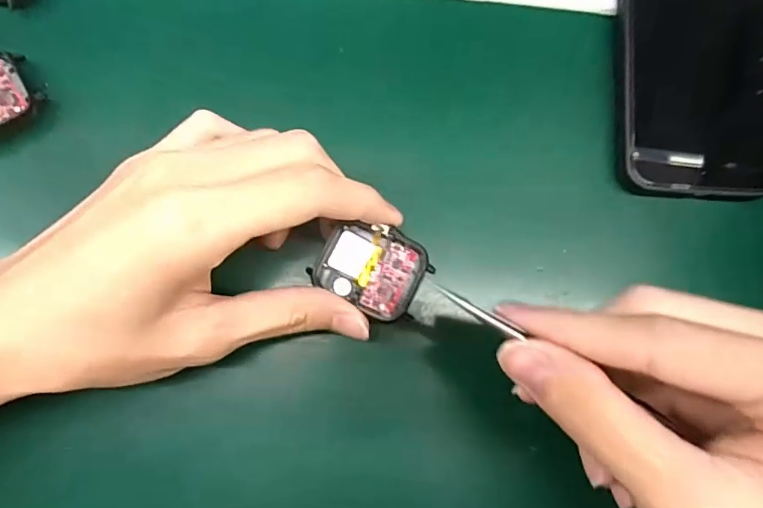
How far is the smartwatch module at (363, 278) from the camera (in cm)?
20.9
